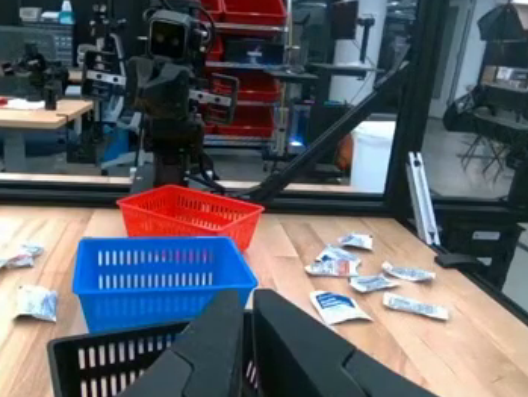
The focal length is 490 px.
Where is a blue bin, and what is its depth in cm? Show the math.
Position in the image: (142, 297)
Endpoints: (73, 285), (256, 282)
Apparent size = sqrt((256 - 73)**2 + (285 - 282)**2) = 183 px
Physical size ~ 15.7 cm
Distance = focal length * physical size / apparent size = 490 * 15.7 / 183 = 42.0 cm
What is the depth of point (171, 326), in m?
0.349
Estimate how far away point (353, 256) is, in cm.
62.7
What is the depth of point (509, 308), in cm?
52.1
